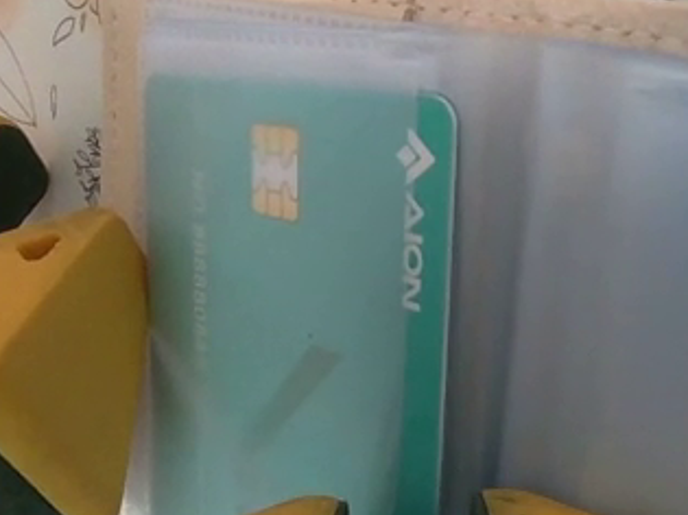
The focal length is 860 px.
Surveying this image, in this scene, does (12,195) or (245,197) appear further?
(12,195)

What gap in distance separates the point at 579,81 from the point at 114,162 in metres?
0.08

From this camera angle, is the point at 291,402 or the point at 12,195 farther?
the point at 12,195

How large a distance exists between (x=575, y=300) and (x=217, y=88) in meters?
0.06

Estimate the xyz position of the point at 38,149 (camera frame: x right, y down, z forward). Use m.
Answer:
(-0.055, -0.020, 0.159)

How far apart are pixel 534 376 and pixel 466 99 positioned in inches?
1.17

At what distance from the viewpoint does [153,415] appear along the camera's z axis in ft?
0.45

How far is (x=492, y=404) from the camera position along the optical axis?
9.3 cm

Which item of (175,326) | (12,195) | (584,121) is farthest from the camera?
(12,195)

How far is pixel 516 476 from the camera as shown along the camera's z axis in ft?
0.31

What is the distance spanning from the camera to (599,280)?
0.08 m

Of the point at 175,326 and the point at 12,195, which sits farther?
the point at 12,195

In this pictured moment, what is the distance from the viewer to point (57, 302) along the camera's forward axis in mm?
107

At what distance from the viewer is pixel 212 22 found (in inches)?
4.50

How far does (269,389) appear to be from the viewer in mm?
115

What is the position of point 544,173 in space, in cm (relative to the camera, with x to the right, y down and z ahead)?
(2.0, -0.8, 8.4)

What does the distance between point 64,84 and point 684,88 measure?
0.11 meters

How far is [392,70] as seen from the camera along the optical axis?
0.306ft

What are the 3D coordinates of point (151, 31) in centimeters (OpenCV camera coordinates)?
(-2.8, -3.3, 12.6)

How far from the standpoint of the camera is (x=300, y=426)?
11.2cm

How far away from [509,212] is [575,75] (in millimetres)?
15

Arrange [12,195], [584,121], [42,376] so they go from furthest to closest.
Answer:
[12,195], [42,376], [584,121]
